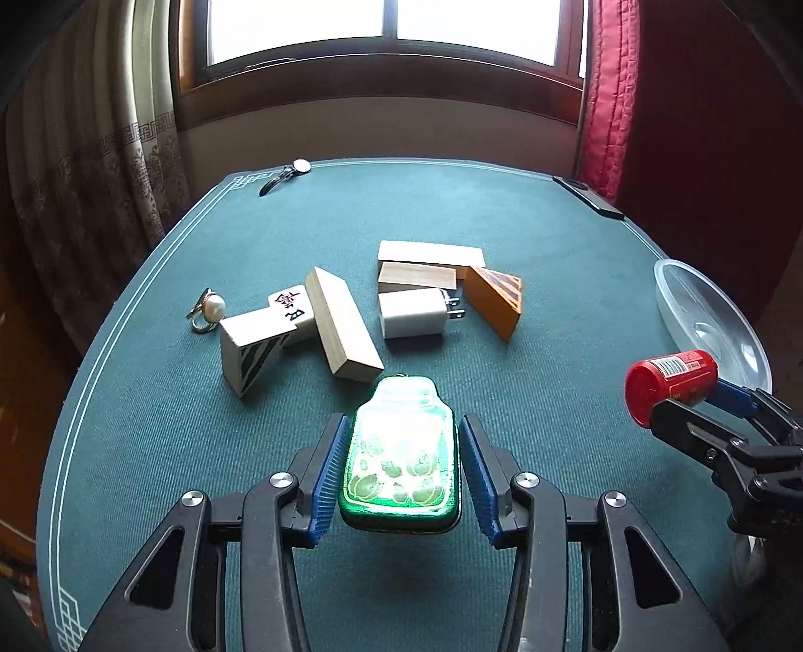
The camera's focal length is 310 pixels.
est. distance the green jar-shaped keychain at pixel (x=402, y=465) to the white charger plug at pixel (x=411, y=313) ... 0.116 metres
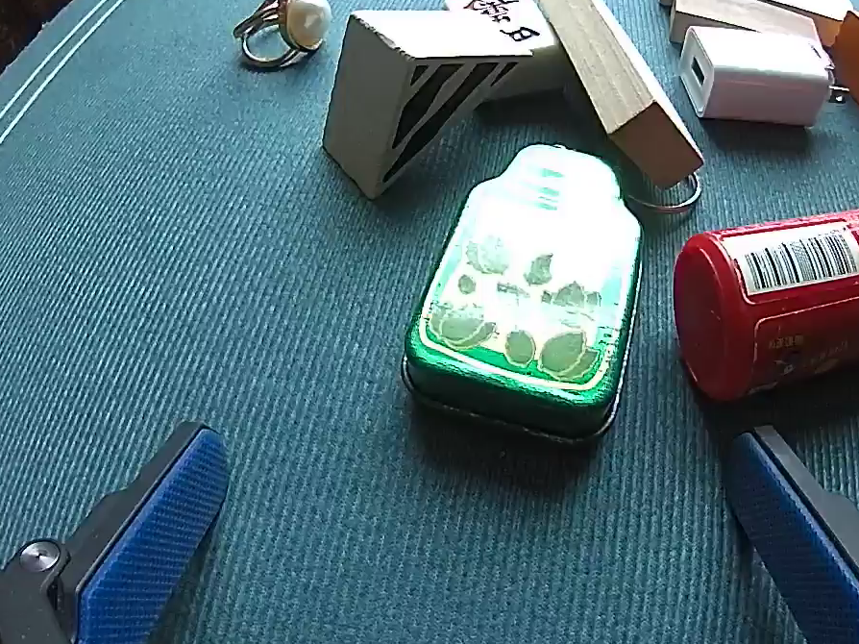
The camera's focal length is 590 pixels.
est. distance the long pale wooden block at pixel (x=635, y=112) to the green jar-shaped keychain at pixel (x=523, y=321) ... 0.057 metres
